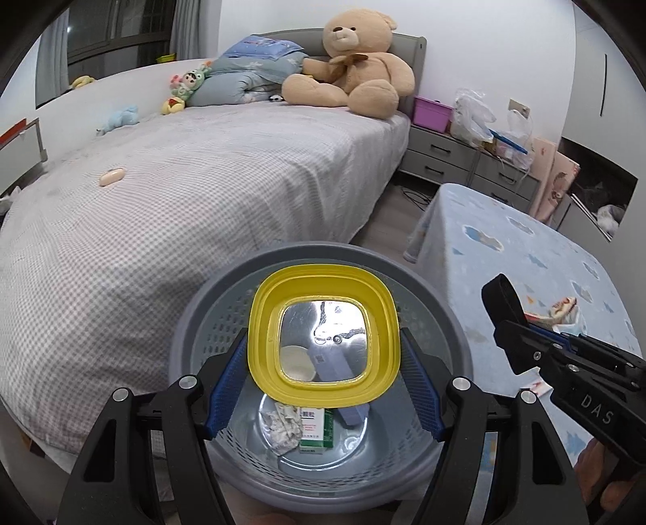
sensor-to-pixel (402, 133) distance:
1.110 meters
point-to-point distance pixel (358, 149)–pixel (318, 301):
0.589 meters
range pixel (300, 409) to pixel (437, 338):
0.247 meters
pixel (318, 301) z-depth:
0.137 meters
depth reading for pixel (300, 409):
0.354 meters
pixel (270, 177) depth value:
0.334 meters
